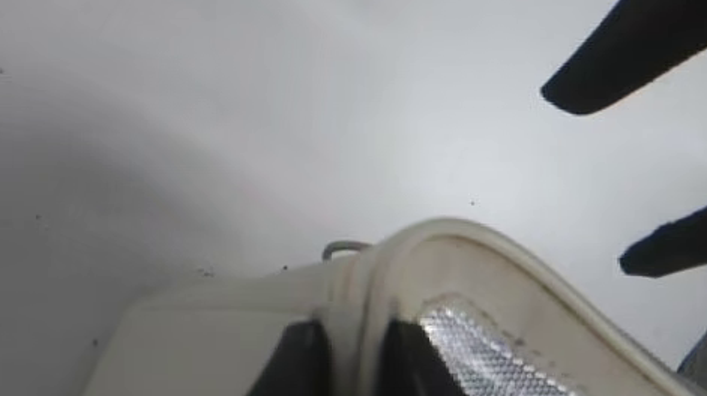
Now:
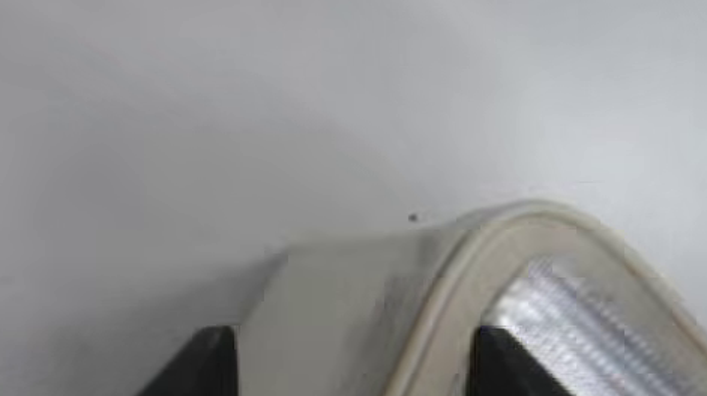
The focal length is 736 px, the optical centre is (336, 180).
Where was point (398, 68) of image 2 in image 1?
[279, 75]
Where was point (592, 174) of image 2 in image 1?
[501, 182]
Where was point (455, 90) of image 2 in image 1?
[347, 98]
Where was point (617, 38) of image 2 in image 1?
[513, 29]
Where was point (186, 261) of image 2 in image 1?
[24, 346]
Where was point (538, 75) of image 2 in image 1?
[435, 75]
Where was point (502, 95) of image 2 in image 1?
[399, 100]
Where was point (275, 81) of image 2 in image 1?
[127, 101]
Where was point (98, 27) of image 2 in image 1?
out of view
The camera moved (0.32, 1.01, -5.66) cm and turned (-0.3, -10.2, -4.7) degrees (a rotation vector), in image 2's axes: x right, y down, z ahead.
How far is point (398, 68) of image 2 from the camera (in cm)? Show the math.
Match in image 1: (279, 75)
Lens distortion: small
Corrected for the turn = (279, 75) rotated by (0.3, 10.2, 4.7) degrees = (419, 72)
Shift in x = 419 − 398 = 21 px
Pixels from centre = 419 − 336 = 83 px
Depth = (focal length × move right − pixels from centre × move ahead) / shift = (736 × 0.32 − 83 × (-5.66)) / 21 = (235.52 − (-469.78)) / 21 = 705.3 / 21 = 33.6 cm
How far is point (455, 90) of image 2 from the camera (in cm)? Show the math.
Match in image 1: (347, 98)
Lens distortion: small
Corrected for the turn = (347, 98) rotated by (0.3, 10.2, 4.7) degrees = (487, 99)
Shift in x = 487 − 455 = 32 px
Pixels from centre = 487 − 336 = 151 px
Depth = (focal length × move right − pixels from centre × move ahead) / shift = (736 × 0.32 − 151 × (-5.66)) / 32 = (235.52 − (-854.66)) / 32 = 1090.18 / 32 = 34.1 cm
